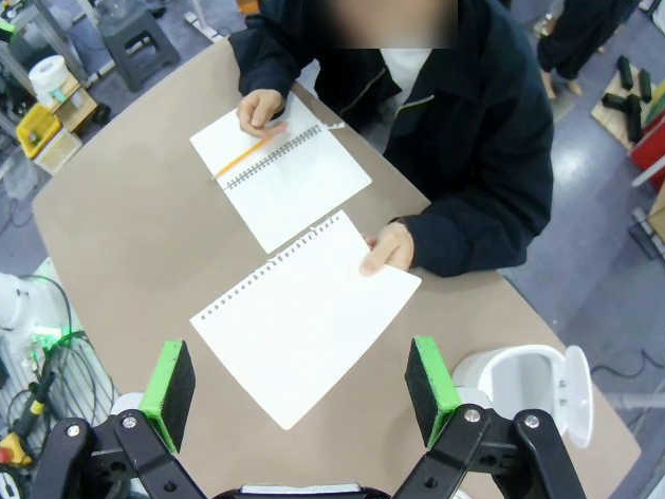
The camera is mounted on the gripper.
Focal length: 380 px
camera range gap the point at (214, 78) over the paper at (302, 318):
7.5 in
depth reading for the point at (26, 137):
60.2 in
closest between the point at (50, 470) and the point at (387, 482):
The point at (50, 470)
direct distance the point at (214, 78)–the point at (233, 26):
58.8 in
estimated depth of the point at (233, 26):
75.2 in
